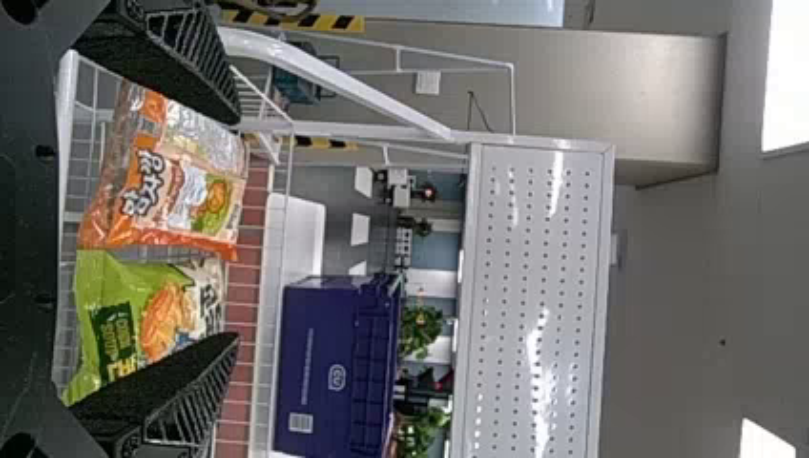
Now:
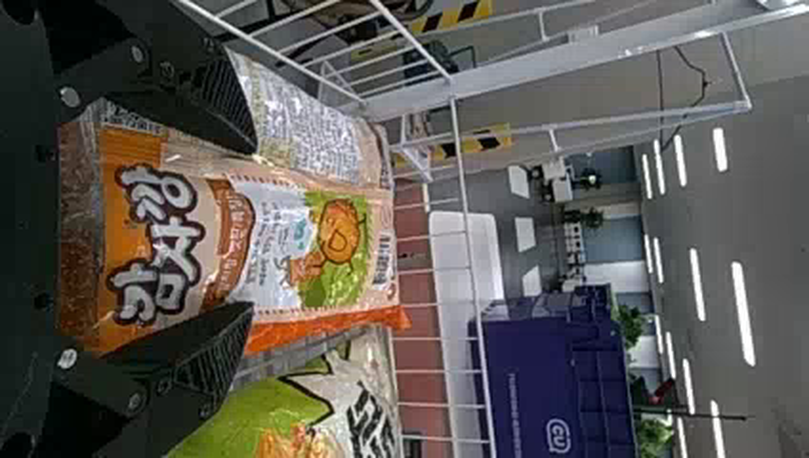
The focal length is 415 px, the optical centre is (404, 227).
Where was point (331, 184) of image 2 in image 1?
[218, 171]
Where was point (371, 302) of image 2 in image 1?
[222, 237]
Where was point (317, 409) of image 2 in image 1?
[187, 280]
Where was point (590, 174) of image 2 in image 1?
[427, 188]
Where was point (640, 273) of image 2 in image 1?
[451, 282]
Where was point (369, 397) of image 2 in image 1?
[211, 288]
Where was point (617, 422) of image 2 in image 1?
[378, 367]
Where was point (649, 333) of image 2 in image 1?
[447, 333]
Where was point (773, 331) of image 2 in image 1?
hidden
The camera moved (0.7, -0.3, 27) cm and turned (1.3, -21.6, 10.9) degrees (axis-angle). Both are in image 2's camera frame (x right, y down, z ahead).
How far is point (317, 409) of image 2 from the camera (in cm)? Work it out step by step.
In image 1: (187, 280)
Lens distortion: small
Corrected for the turn = (187, 280) rotated by (-1.3, 21.6, -10.9) degrees = (372, 306)
Disparity in y = 306 - 409 = -103 px
Pixels from centre = 306 - 227 = 79 px
Depth = (focal length * move down - pixels from centre * move ahead) / disparity = (415 * (-0.3) - 79 * 27) / (-103) = (-124.5 - 2133) / (-103) = -2257.5 / (-103) = 21.9 cm
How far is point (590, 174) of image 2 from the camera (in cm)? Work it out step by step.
In image 1: (427, 188)
Lens distortion: small
Corrected for the turn = (427, 188) rotated by (-1.3, 21.6, -10.9) degrees = (586, 174)
Disparity in x = 586 - 590 = -4 px, too small to triangulate
Estimated depth: about 857.9 cm
